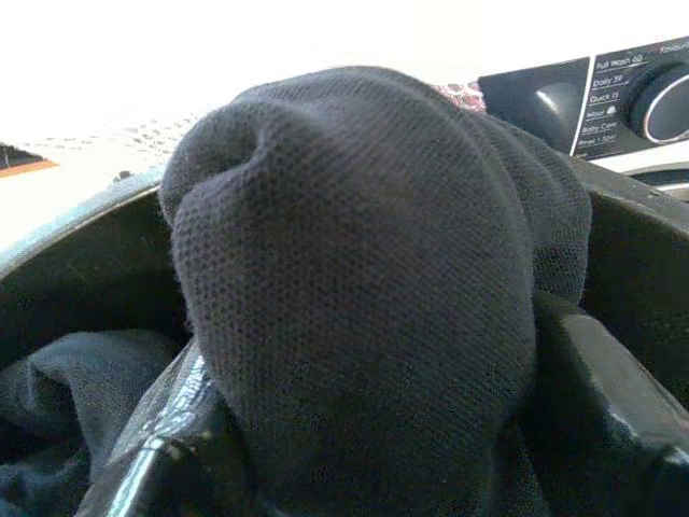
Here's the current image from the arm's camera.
[request] If I'm looking through this camera, how far away is the dark knitted garment seen at x=366, y=260, in inches?
[reply] 2.2 inches
[request] The spot at pixel x=332, y=94 and the spot at pixel x=122, y=129: which one is nearer to the camera?
[reply] the spot at pixel x=332, y=94
[request] Order the spot at pixel x=467, y=77 and the spot at pixel x=271, y=142 by distance to the camera: which is closest?
[reply] the spot at pixel x=271, y=142
[request] From where this photo was taken, how far away is the spot at pixel x=395, y=235, in inches?
[reply] 2.2 inches
[request] Depth of the spot at pixel x=404, y=442 from the viewer, in inches?
[reply] 2.4 inches
[request] Please tell me the depth of the spot at pixel x=404, y=464 as seen from the camera. Give it in inches.
[reply] 2.5 inches
